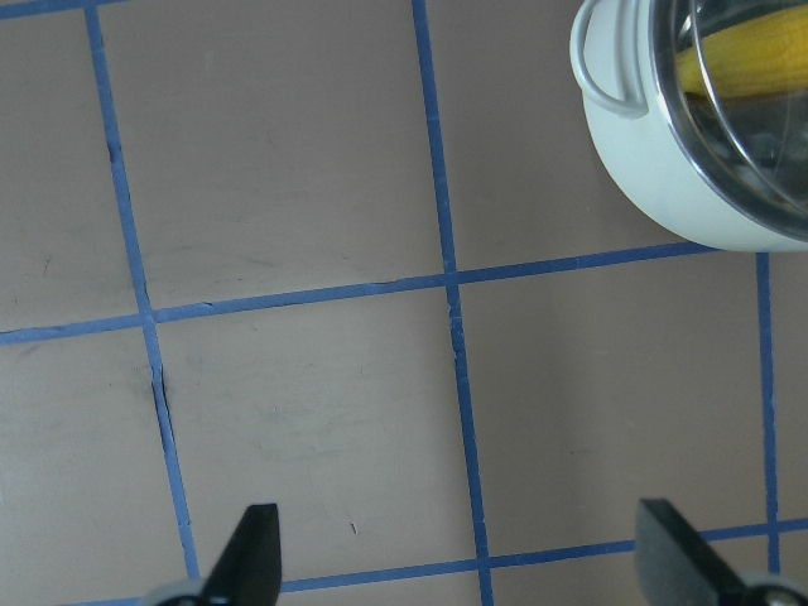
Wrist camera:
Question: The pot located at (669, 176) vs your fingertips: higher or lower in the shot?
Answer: The pot located at (669, 176) is higher in the shot.

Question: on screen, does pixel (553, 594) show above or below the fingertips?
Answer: Pixel (553, 594) appears below the fingertips in the photo.

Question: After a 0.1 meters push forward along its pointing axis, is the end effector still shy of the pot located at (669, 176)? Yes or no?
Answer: Yes

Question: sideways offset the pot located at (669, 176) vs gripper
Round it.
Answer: 14 centimeters to the right, more or less.

